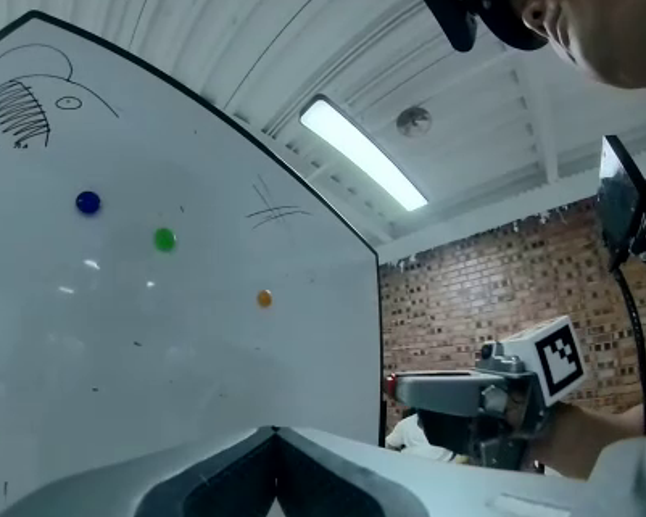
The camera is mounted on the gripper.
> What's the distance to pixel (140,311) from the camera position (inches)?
9.4in.
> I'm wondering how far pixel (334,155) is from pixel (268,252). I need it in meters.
1.819m.
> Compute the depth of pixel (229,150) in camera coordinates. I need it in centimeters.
45.9cm.
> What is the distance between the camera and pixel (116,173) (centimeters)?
25.9cm.
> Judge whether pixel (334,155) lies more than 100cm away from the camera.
Yep.
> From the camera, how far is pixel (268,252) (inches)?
18.5in.
